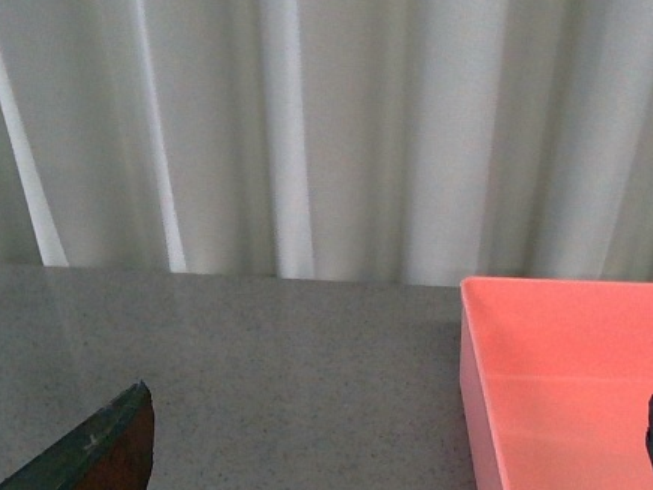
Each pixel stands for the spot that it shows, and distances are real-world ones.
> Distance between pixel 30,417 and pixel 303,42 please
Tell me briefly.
Looks like 42.4 centimeters.
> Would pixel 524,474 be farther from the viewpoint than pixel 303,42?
No
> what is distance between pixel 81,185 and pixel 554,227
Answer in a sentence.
My estimate is 56.4 centimeters.
